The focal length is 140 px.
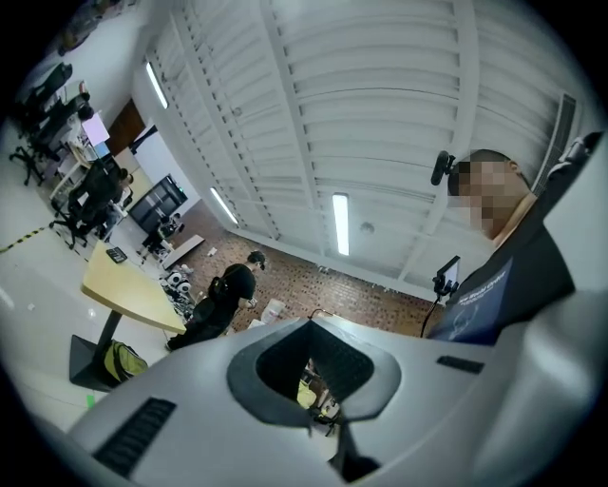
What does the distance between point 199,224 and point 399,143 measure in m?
7.39

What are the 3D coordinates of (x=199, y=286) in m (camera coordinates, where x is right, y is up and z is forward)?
(-3.016, -1.167, 3.403)

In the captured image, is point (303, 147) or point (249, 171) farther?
point (249, 171)

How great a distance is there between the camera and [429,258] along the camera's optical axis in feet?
6.39

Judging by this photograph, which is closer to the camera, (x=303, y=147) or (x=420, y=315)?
(x=303, y=147)

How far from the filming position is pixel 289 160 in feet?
6.46

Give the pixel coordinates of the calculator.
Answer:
[117, 256]

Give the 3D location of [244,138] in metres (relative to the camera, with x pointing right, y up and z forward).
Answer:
(-1.027, 1.768, 1.953)

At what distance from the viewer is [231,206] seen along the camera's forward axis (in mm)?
4068

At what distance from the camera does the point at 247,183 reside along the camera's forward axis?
269.0 cm

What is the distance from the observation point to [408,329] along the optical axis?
75.60 inches

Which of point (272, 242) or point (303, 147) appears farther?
point (272, 242)

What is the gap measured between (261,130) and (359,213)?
1931 millimetres

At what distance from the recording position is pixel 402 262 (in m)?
2.39

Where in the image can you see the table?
(128,294)

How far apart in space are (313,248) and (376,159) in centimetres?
238.6

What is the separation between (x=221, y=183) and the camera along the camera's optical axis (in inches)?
131.78

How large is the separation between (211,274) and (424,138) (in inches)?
197.56

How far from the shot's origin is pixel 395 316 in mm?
2115
